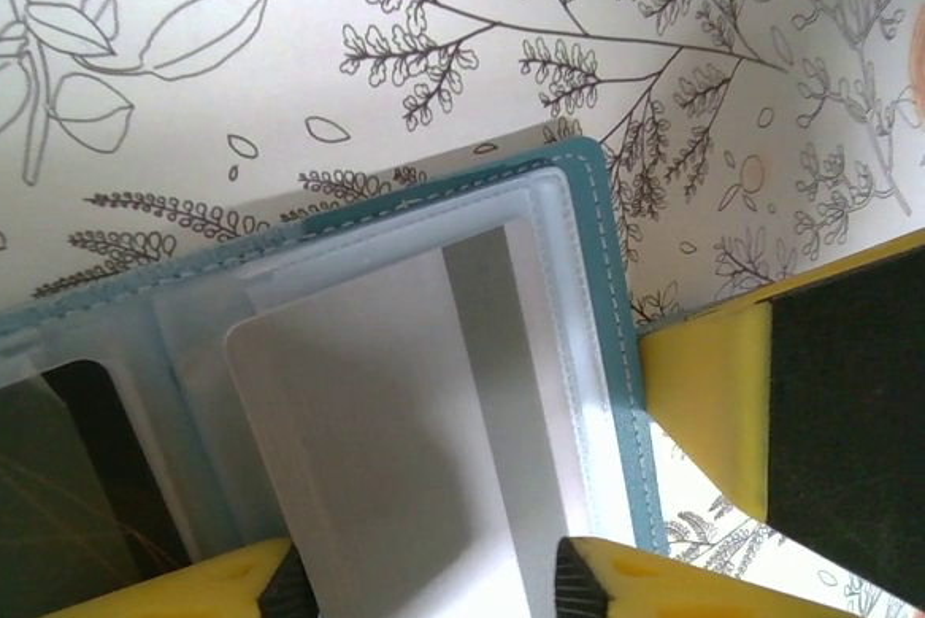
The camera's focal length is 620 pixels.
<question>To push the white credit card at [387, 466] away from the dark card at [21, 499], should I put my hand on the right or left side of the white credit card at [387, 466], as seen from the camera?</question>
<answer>Left</answer>
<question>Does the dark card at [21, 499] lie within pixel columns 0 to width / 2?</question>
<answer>Yes</answer>
